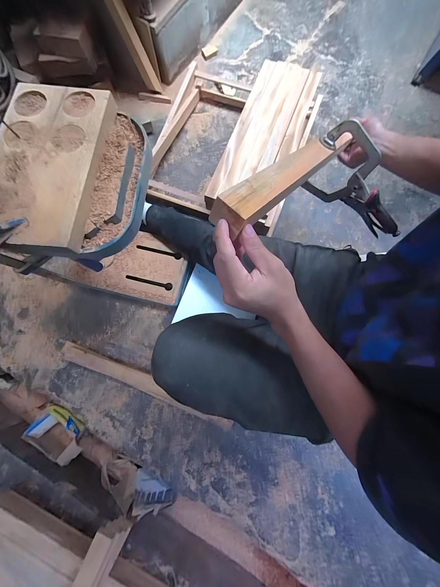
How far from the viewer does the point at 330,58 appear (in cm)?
105.9

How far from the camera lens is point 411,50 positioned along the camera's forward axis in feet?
3.507

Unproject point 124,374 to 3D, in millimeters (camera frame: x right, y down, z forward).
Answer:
(-301, 254, 696)

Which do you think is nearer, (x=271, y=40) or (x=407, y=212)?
(x=407, y=212)

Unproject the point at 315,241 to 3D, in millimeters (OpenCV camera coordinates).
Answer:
(370, -202, 835)

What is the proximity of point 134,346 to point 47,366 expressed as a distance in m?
0.303

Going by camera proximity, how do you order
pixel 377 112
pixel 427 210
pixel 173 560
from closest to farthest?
pixel 173 560 → pixel 427 210 → pixel 377 112

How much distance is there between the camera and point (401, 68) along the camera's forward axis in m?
1.031

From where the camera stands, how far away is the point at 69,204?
0.294 m

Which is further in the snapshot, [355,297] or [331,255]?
[331,255]

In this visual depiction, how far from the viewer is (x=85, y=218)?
0.313 m

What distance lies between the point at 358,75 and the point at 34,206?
1.513 meters

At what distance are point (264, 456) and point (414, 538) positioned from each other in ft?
1.836

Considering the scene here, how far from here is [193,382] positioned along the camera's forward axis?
12.89 inches

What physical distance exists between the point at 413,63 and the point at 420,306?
5.184ft

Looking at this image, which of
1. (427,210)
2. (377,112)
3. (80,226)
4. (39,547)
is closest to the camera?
(80,226)

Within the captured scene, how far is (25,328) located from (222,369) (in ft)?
2.723

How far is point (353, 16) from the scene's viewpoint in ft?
3.767

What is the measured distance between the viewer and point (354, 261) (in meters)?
0.496

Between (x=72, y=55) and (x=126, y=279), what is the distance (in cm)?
92.9

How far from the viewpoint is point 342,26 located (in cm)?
111.2

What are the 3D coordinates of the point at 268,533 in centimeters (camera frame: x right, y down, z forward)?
(13.9, 69.6, 64.8)
